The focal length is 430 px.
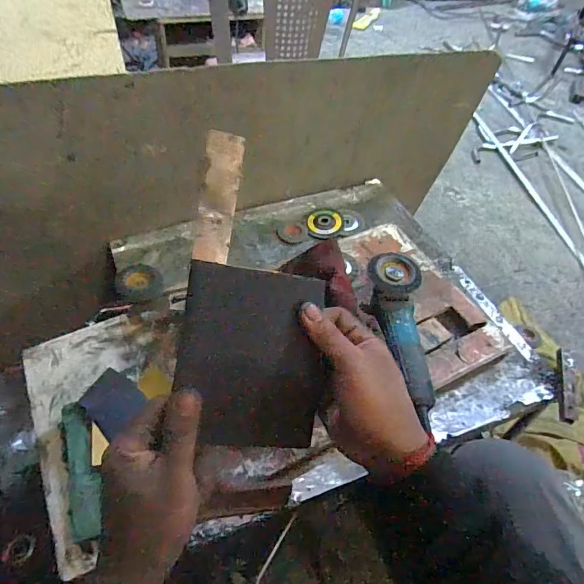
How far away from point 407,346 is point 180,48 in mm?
1465

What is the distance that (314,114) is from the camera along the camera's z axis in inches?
33.34

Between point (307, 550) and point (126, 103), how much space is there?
86.1 centimetres

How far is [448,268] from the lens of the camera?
86.3 centimetres

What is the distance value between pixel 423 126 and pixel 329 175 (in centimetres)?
24.5

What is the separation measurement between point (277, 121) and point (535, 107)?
1903mm

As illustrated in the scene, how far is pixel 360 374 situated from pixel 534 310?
47.37 inches

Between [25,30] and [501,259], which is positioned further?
[501,259]

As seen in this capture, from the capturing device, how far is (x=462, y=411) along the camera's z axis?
67.0cm

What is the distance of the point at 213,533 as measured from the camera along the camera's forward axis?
0.540 metres

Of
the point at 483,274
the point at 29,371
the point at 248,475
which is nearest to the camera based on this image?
the point at 248,475

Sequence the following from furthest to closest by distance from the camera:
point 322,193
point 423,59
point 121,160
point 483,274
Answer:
point 483,274
point 322,193
point 423,59
point 121,160

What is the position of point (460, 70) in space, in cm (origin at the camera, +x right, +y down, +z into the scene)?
(35.0, -46.1, 88.5)

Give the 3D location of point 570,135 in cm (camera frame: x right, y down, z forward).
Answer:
(127.1, -71.5, 194.3)

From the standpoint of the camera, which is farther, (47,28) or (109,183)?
(109,183)

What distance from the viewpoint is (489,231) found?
151.7cm

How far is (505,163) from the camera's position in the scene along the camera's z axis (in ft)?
5.894

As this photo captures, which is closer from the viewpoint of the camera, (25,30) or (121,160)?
(25,30)

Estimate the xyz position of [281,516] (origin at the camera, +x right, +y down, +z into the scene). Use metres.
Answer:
(-0.021, 0.448, 0.849)

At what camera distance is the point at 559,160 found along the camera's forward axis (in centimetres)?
180.7

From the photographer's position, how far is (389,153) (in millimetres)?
1008

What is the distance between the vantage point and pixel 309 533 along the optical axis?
2.761 feet

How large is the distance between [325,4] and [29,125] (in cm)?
80.9
